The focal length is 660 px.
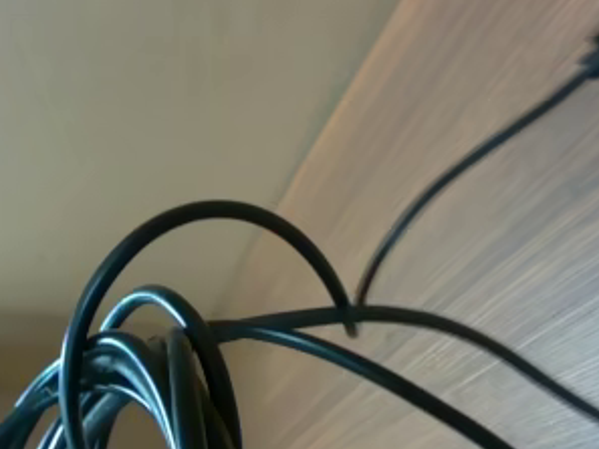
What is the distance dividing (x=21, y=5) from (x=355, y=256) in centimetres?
30.9

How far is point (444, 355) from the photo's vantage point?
0.374 metres

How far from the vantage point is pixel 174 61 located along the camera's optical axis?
0.530 m

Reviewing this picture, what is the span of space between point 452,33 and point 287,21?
14.2cm

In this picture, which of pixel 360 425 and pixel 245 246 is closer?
pixel 360 425

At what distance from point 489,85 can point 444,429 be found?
189 mm

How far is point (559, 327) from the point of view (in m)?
0.296

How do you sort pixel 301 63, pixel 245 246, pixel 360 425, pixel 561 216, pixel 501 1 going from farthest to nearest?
pixel 245 246, pixel 301 63, pixel 360 425, pixel 501 1, pixel 561 216

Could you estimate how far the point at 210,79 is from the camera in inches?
21.72

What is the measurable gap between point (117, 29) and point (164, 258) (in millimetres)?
349

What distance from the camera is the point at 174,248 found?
0.772 m

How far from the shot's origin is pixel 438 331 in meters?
0.379

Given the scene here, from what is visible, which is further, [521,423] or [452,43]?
[452,43]

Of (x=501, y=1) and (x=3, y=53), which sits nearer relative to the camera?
(x=501, y=1)

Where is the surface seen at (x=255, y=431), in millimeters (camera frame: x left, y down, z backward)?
(47, 220, -677)

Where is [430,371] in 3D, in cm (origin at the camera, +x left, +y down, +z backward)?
(-7.5, 8.6, -38.5)

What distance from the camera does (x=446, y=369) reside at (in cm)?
37.0

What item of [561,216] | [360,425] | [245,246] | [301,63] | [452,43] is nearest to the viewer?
[561,216]

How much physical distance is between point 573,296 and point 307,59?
0.320 meters

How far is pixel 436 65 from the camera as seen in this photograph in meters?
0.427

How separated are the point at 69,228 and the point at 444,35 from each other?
47.6 cm

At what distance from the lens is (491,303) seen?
0.343m

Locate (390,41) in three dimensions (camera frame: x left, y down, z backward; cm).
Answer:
(-6.4, -13.2, -49.4)
